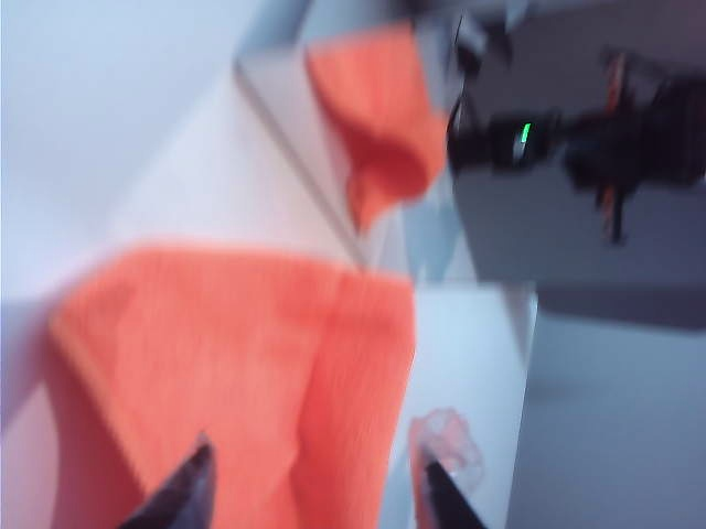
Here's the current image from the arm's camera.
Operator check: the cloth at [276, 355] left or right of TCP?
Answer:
left
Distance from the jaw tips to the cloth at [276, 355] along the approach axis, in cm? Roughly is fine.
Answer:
13
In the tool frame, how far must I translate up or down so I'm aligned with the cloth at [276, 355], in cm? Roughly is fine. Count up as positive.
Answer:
-8
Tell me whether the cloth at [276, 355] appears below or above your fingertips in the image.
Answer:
above
